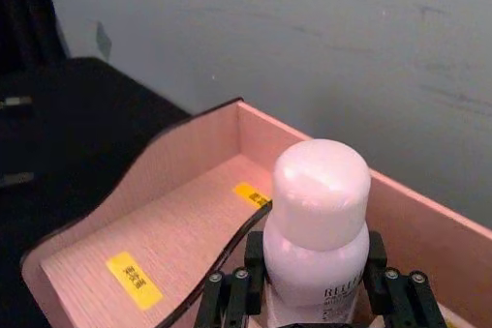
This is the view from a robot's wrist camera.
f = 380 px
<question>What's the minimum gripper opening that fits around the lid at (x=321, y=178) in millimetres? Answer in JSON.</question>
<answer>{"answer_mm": 31}</answer>
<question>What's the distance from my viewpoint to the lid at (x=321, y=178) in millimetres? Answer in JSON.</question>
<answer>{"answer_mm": 121}</answer>
